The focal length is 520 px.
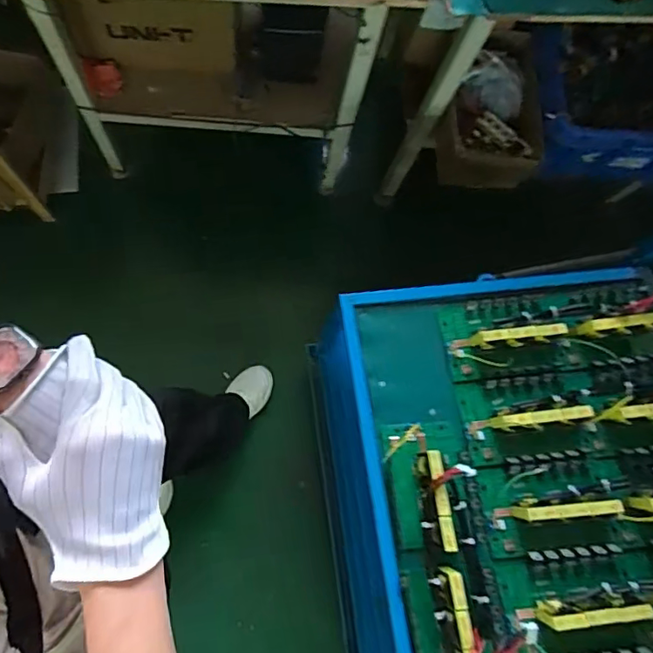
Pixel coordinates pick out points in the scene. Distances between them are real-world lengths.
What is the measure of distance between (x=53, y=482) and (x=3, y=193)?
4.012 feet

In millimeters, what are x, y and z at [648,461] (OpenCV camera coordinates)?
(487, 202, 928)

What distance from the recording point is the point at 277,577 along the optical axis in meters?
1.38

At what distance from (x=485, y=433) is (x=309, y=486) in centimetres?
67.9

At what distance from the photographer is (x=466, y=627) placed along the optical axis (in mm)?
788

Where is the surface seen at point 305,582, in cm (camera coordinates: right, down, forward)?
(-7.1, 63.0, 136.3)

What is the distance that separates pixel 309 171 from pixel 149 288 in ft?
2.30

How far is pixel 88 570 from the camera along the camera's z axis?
1.106 feet

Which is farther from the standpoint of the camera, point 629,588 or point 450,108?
point 450,108

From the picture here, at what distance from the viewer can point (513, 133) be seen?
4.028ft

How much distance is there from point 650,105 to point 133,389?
136.6 centimetres

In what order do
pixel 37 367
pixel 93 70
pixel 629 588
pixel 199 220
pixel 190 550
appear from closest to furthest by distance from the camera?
pixel 37 367
pixel 629 588
pixel 93 70
pixel 190 550
pixel 199 220

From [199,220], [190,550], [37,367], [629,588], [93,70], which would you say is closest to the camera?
[37,367]

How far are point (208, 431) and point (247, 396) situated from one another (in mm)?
291

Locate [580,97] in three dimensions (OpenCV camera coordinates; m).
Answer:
(0.563, -0.534, 1.246)

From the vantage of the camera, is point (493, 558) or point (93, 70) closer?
point (493, 558)

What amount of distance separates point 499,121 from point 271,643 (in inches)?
53.48

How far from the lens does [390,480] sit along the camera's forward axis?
87.7cm

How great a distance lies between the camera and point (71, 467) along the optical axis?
33.6cm

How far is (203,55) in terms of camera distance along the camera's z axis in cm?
121.0

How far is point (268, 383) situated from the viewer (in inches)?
53.98

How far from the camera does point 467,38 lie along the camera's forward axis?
998 millimetres

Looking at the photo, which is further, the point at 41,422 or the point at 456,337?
the point at 456,337
